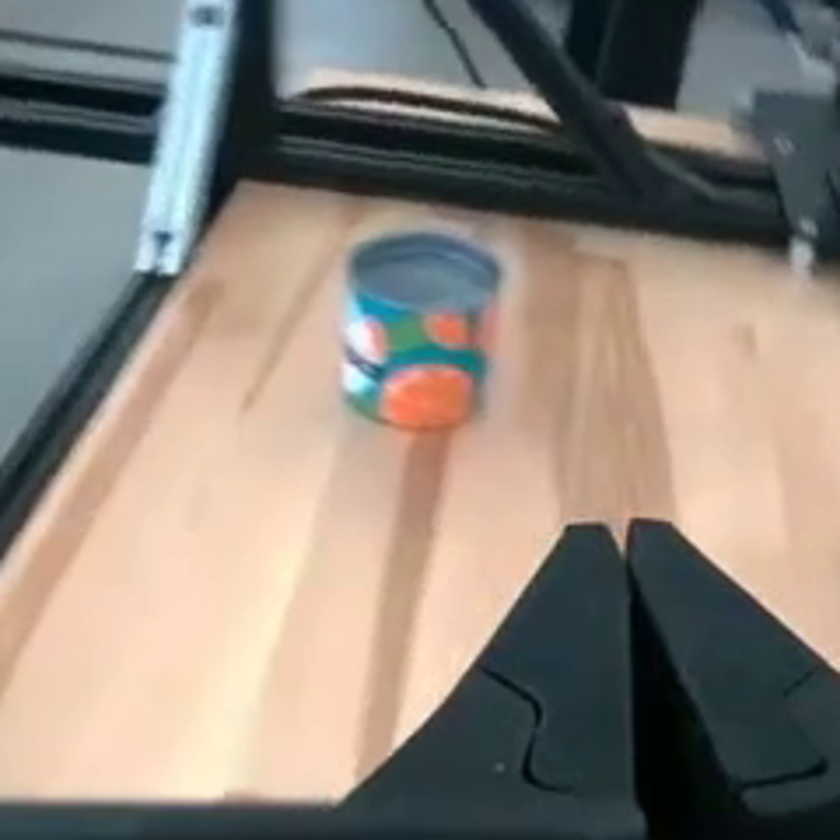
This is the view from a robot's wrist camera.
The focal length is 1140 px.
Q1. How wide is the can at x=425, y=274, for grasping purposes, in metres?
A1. about 0.058 m

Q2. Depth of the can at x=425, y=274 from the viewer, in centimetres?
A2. about 45.5 cm

